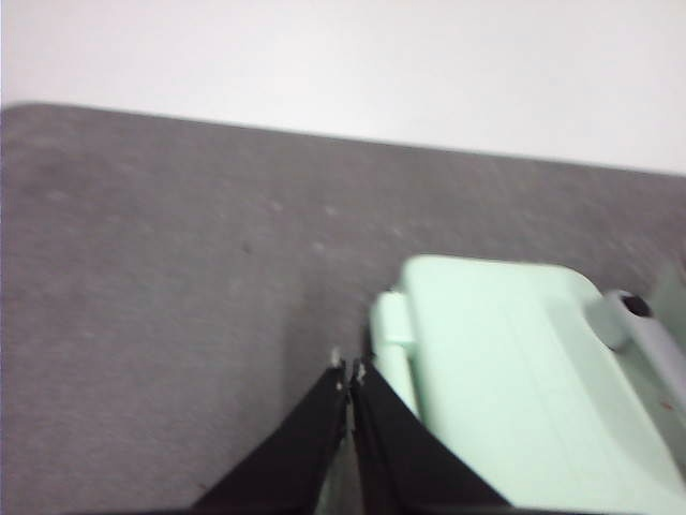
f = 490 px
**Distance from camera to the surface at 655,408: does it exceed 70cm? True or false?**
false

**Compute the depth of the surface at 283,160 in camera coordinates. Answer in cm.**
65.4

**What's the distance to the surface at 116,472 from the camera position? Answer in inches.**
12.5

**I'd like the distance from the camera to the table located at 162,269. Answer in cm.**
46.4

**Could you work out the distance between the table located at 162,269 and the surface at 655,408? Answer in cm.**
41.0

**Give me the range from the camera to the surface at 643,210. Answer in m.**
0.693

